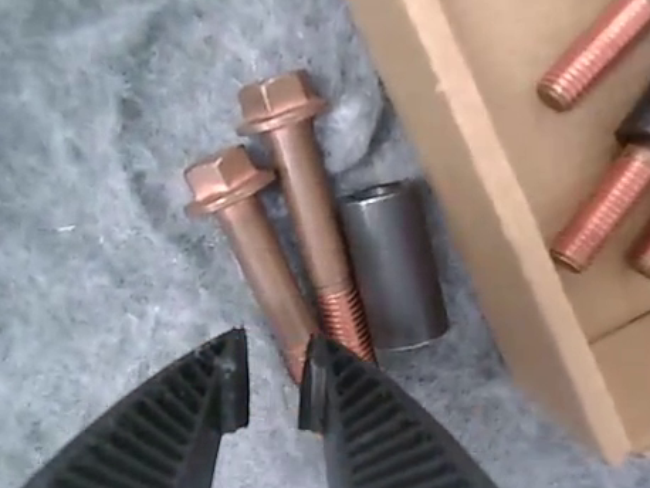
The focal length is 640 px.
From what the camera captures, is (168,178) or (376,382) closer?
(376,382)

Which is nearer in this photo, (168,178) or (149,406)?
(149,406)

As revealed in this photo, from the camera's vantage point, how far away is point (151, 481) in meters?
0.090

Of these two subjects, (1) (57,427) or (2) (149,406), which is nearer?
(2) (149,406)

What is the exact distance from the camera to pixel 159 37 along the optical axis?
0.451ft

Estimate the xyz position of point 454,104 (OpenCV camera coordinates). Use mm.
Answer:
(21, -23, 108)

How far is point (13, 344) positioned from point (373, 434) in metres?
0.088

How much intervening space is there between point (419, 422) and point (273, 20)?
0.091 m

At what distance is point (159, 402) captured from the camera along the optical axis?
10.6 centimetres

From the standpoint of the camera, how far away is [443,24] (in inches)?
4.16

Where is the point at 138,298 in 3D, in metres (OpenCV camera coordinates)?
(-0.043, 0.013, 0.147)

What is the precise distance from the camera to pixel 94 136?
0.454ft

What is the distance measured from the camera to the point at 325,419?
0.376ft

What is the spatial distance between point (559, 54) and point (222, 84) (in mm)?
80

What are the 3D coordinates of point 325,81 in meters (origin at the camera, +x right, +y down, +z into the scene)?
(0.000, -0.037, 0.146)

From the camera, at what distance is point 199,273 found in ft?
0.489

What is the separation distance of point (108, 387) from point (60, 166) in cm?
5.2

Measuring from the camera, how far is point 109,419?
9.9 centimetres

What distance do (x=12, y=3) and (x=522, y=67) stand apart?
0.115 meters

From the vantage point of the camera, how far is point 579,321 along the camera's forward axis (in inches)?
6.57

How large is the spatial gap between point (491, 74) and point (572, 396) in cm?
7.4
